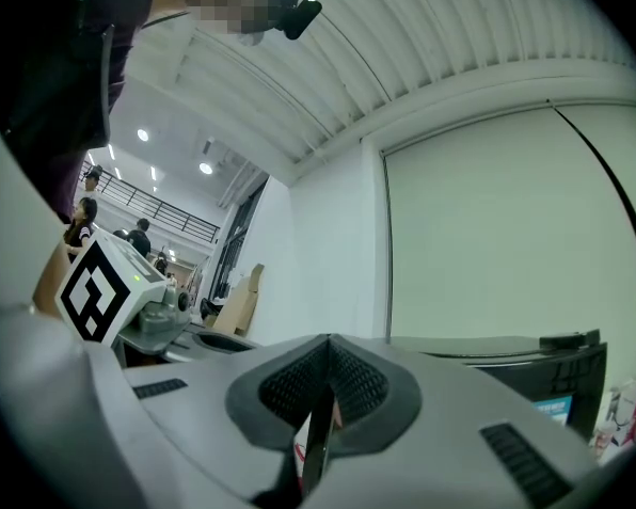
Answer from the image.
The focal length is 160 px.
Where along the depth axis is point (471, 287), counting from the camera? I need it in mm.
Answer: 589 mm
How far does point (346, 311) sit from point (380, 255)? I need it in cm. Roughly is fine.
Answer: 37 cm
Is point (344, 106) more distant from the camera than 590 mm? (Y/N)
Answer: Y
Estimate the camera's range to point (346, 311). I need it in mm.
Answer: 871 mm
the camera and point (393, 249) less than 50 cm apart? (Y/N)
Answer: N
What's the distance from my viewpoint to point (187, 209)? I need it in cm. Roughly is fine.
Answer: 445 cm
